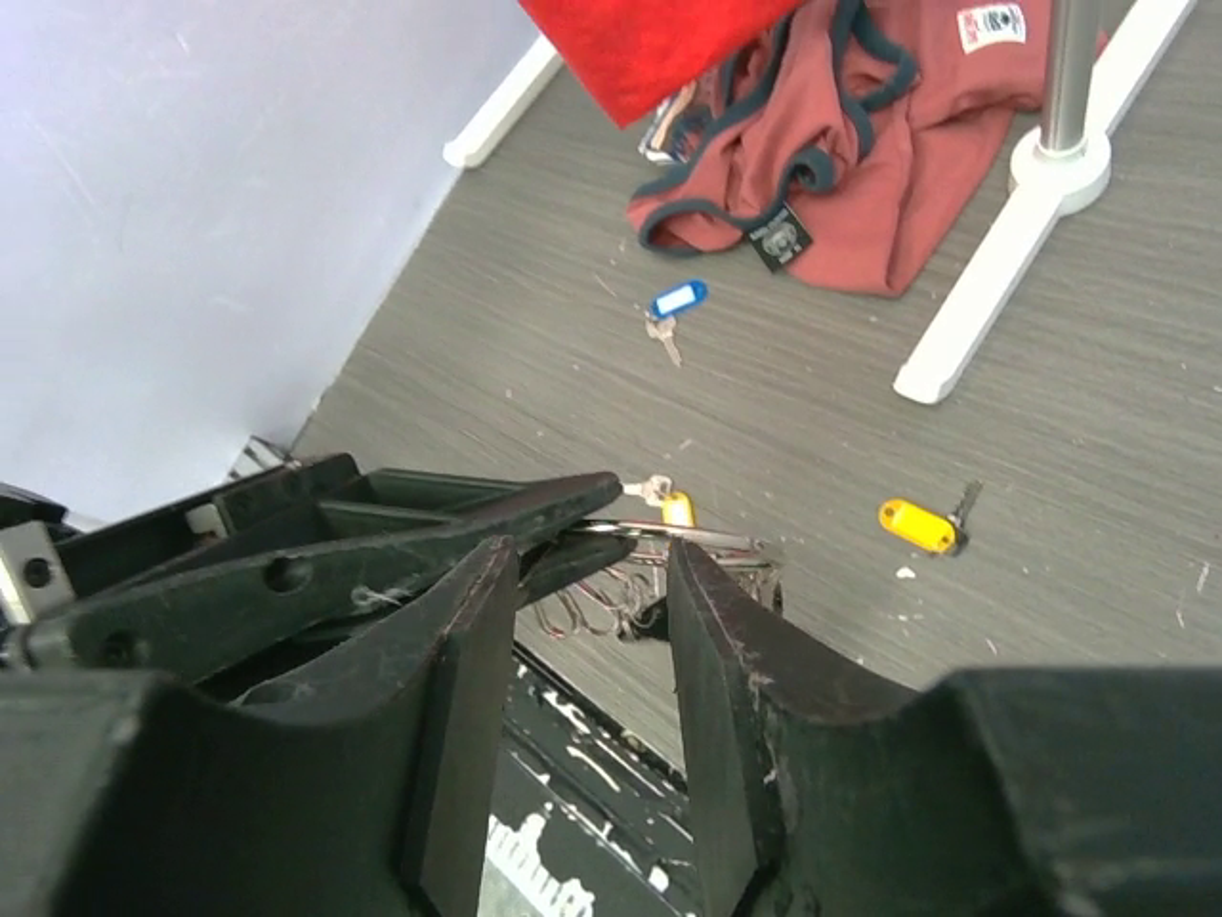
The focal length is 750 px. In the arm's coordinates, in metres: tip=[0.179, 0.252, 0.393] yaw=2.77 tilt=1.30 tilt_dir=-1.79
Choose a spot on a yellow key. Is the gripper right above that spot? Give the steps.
Yellow key: at (676, 505)
Spot straight below the gripper: (877, 702)
Offset right in the picture ≈ -0.124 m
Offset up in the picture ≈ 0.145 m
Picture right, in the arm's axes = (cos(yaw), sin(yaw)) = (cos(2.77), sin(2.77)) = (-0.932, 0.363)
Picture up, in the arm's axes = (-sin(yaw), cos(yaw)) = (-0.363, -0.932)
Move = offset right × picture right + offset up × picture up = -0.124 × (-0.932, 0.363) + 0.145 × (-0.363, -0.932) = (0.063, -0.180) m
Target = tip + move = (0.179, 0.252) + (0.063, -0.180) = (0.242, 0.072) m
Distance to move = √(0.063² + (-0.180)²) = 0.191 m
Lined up (within 0.02 m)? 0.191 ≥ 0.02, so no
